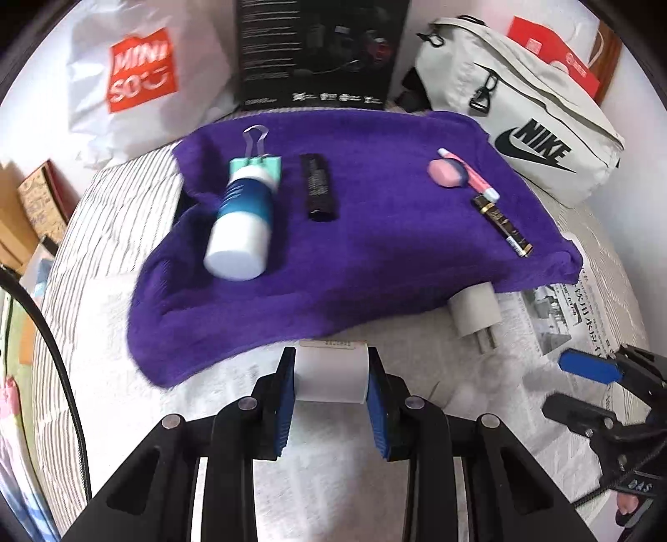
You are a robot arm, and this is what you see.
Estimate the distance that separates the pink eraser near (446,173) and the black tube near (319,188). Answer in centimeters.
Roughly 12.6 centimeters in a straight line.
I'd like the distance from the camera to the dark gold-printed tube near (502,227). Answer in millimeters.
Maybe 194 millimeters.
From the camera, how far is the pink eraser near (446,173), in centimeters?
Depth: 20.8 centimeters.
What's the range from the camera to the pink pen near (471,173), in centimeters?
The camera is 22.3 centimeters from the pink pen near (471,173).
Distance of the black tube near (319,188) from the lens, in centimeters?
Estimated at 18.6 centimeters.
